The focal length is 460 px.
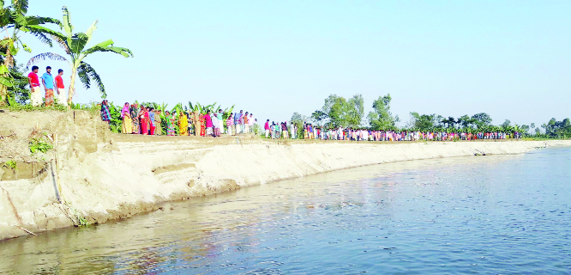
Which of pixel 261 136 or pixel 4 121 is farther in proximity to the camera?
pixel 261 136

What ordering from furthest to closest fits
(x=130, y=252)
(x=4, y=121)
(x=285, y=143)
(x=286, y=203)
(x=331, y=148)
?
(x=331, y=148) → (x=285, y=143) → (x=286, y=203) → (x=4, y=121) → (x=130, y=252)

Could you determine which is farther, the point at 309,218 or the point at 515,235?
the point at 309,218

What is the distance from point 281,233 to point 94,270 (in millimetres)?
5466

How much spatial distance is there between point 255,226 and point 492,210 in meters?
8.93

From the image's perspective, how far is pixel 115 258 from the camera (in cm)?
1118

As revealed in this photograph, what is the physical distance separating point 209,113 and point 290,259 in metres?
20.1

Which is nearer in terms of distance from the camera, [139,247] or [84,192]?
[139,247]

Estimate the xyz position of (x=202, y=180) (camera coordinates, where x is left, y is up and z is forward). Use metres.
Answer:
(4.25, -2.18, 23.61)

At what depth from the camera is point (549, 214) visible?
52.4ft

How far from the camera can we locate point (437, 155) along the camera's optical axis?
62.9 metres

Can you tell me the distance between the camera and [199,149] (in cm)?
2561

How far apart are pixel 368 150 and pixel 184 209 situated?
34242 millimetres

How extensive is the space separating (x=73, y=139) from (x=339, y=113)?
56431mm

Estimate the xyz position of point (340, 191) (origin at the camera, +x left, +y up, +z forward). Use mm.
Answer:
(-2883, -2793, 23953)

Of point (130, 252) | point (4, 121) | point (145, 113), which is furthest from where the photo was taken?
point (145, 113)

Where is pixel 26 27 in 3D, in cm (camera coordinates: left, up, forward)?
(1086, 458, 1923)

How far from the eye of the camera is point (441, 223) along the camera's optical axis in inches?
583

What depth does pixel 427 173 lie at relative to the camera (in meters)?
35.4

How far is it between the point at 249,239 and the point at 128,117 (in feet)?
42.5

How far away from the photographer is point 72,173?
1650cm

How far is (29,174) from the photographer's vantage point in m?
15.2

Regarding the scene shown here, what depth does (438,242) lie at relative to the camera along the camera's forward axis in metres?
12.1
